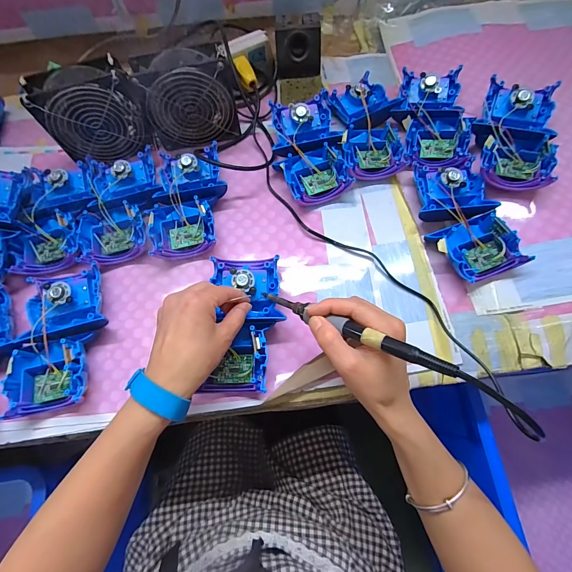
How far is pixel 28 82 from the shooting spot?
0.40 m

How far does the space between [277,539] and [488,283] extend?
40.0 cm

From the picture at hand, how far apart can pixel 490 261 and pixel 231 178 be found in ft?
1.17

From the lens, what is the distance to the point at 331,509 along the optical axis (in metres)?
0.44

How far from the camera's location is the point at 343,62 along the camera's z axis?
21.58 inches

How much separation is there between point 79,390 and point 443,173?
0.50 meters

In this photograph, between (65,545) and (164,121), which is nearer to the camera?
(65,545)

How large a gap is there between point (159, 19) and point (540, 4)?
2.181ft

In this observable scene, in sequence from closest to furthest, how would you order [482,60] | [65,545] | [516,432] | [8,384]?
1. [65,545]
2. [8,384]
3. [482,60]
4. [516,432]

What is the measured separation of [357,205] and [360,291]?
0.12 metres

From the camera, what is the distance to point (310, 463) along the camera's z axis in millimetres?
489

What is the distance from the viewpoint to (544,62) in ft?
1.67

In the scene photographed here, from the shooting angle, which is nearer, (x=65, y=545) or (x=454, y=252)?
(x=65, y=545)

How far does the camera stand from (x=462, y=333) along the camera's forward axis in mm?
374

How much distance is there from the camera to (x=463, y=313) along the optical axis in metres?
0.38

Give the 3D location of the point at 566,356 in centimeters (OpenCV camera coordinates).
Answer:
(32.1, 8.1, 36.8)

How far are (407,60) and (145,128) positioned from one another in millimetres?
439

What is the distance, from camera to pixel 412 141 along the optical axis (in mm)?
451

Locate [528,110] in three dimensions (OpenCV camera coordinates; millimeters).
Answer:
(311, -225, 412)

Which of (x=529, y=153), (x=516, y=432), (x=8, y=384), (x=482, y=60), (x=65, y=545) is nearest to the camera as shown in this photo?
(x=65, y=545)

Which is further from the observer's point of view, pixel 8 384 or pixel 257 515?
pixel 257 515

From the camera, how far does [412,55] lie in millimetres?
539

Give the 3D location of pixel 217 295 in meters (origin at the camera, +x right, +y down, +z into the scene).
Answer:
(-0.065, 0.009, 0.303)
